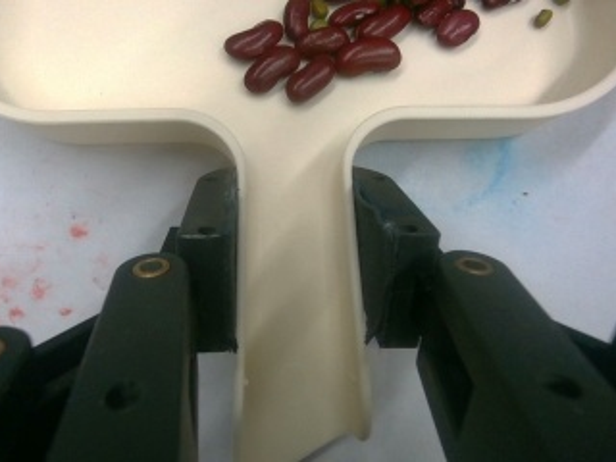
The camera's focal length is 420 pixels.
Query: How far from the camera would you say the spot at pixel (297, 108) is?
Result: 10.7 centimeters.
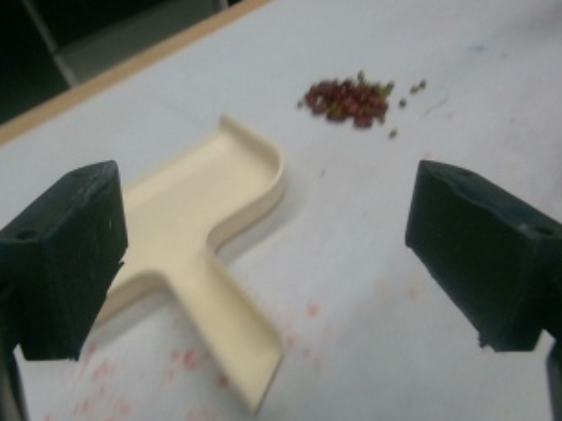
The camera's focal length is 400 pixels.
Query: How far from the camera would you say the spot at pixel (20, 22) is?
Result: 138.3 centimeters.
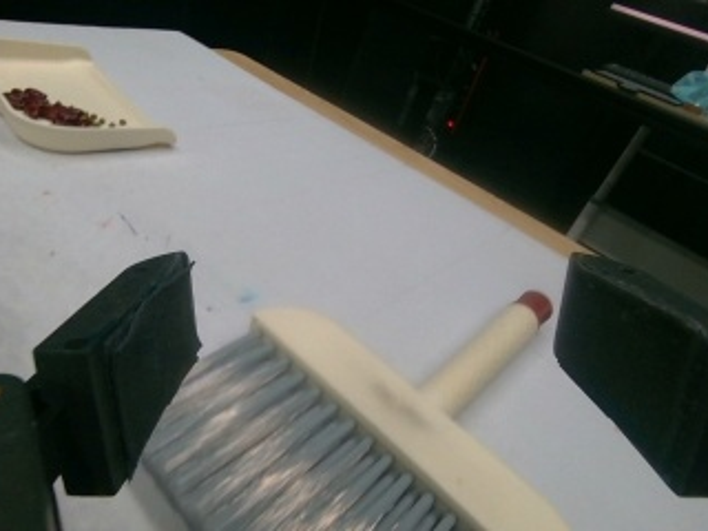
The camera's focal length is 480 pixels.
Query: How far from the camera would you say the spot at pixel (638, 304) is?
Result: 7.8 centimeters.
